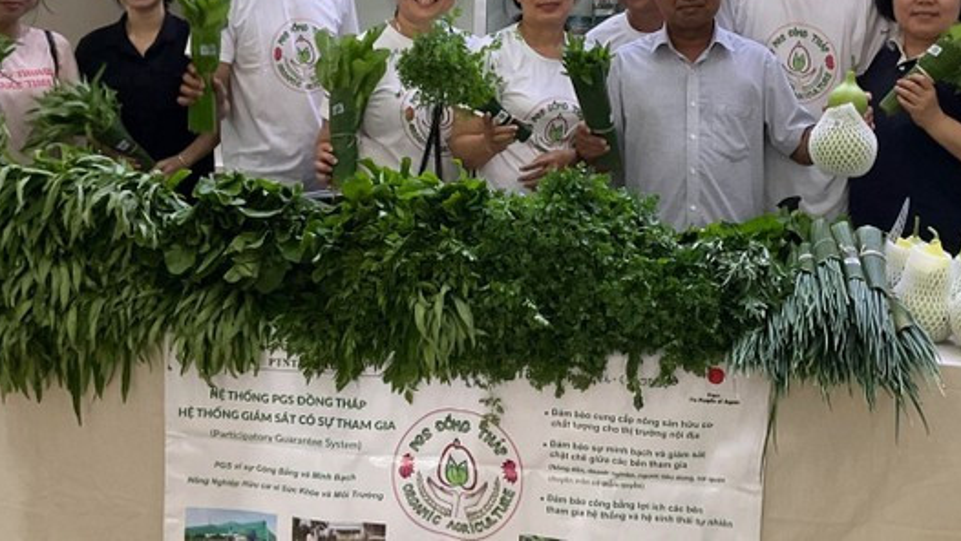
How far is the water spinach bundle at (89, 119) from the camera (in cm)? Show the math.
Edges: (25, 141), (154, 162)
True size ≈ 28.0 cm
Apparent size = √((154 - 25)² + (162 - 141)²) = 131 px
Focal length ≈ 1220 px
Distance from the camera = focal length × true size / apparent size = 1220 × 28.0 / 131 = 260.8 cm
